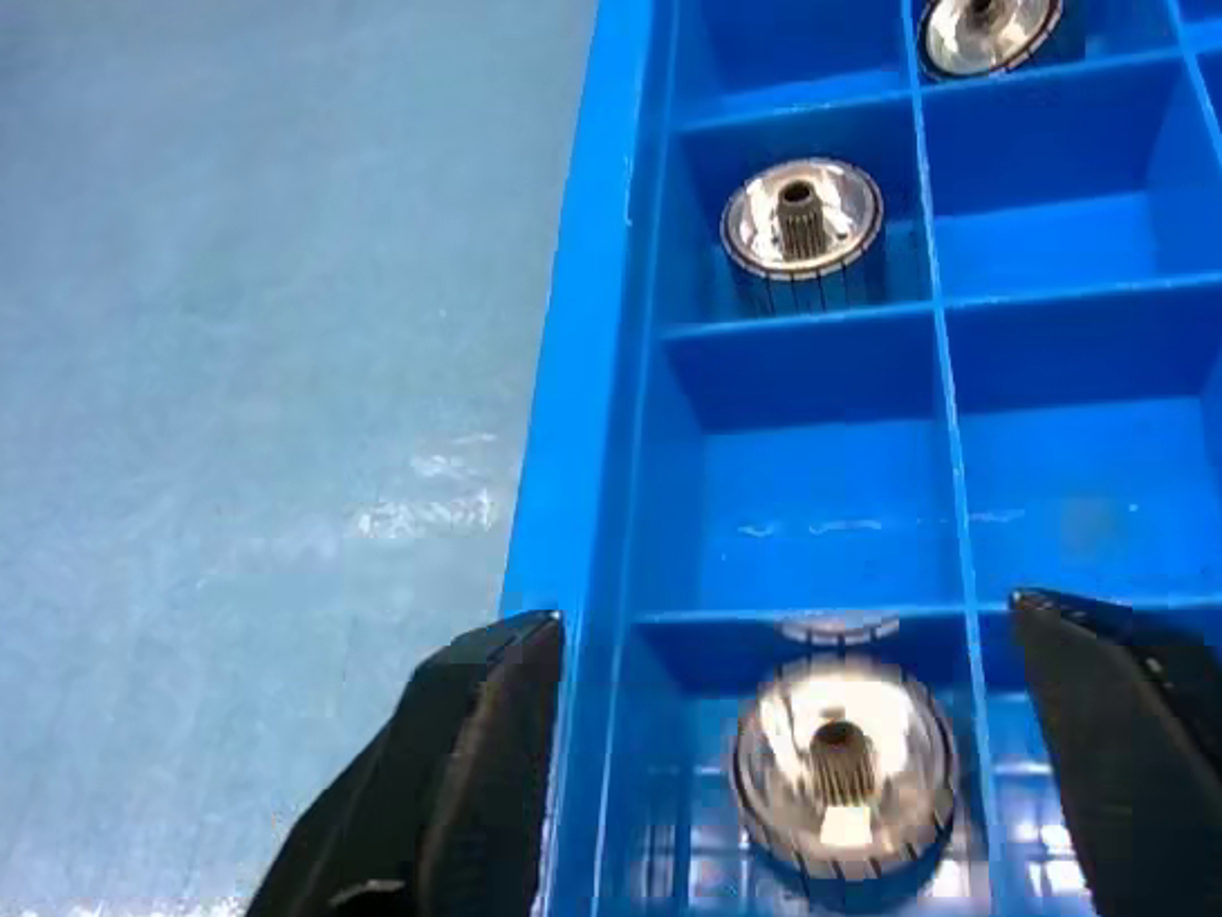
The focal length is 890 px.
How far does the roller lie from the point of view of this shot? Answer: 14.0 cm from the camera.
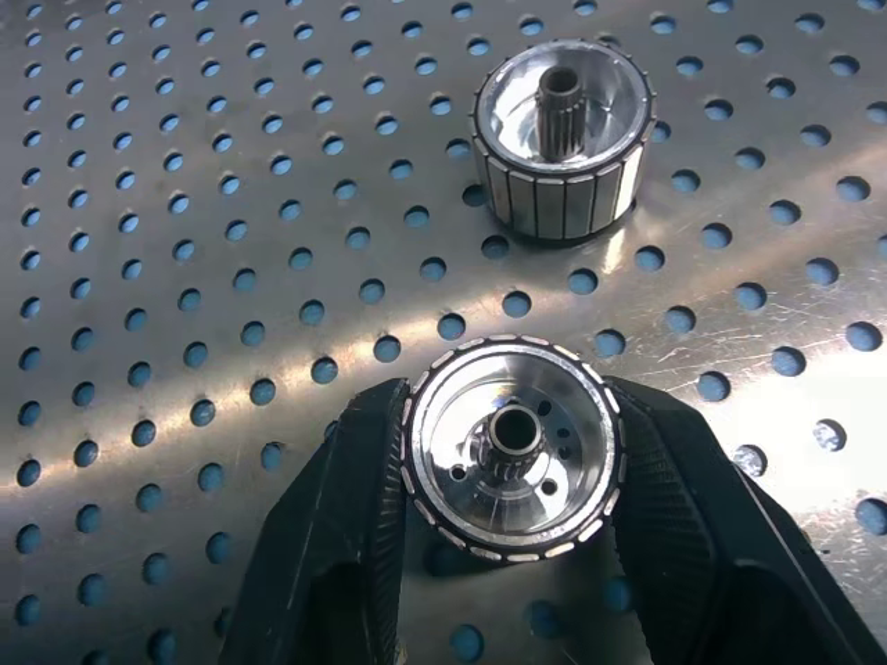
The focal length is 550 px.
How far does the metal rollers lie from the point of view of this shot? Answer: 8.3 cm from the camera.
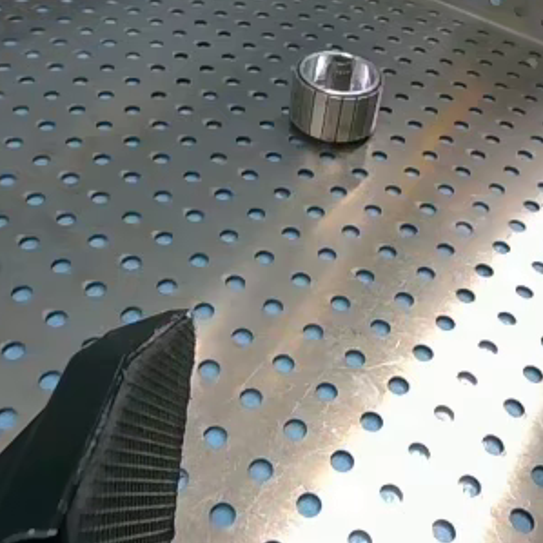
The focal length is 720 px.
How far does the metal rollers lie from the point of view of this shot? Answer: 26.3 cm from the camera.
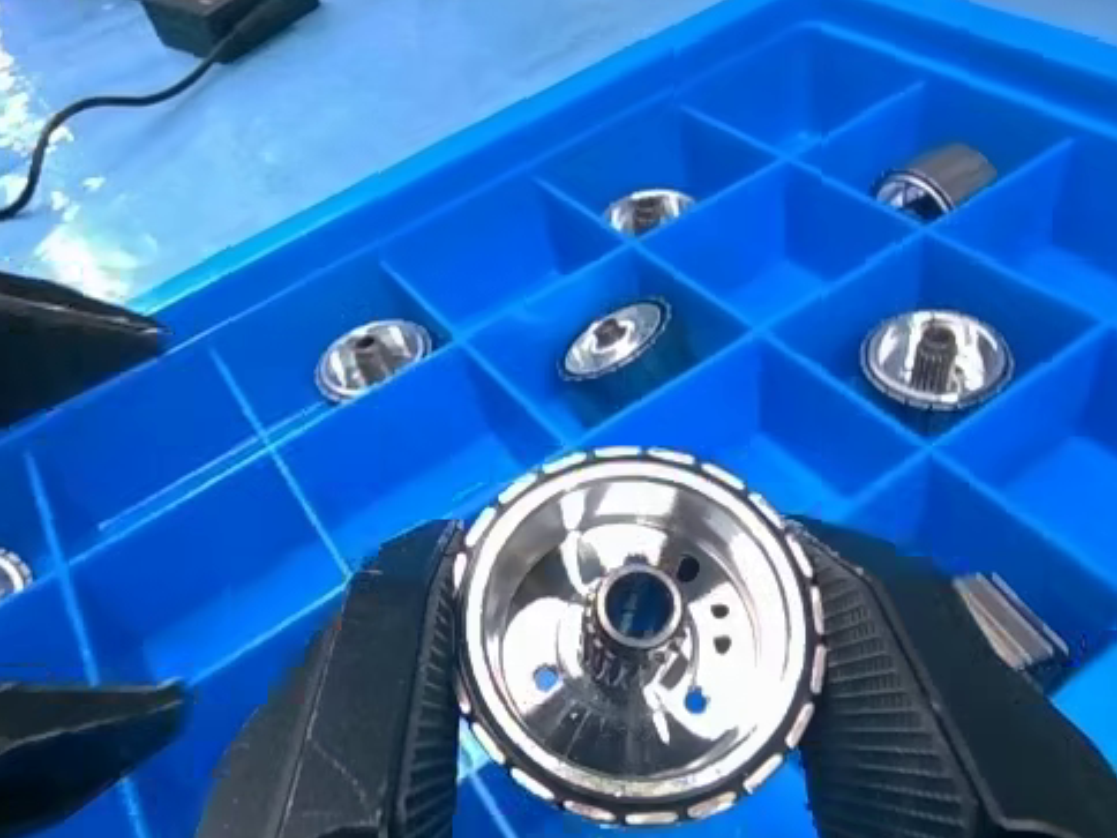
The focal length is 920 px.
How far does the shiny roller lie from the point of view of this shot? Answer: 8.9 cm from the camera.
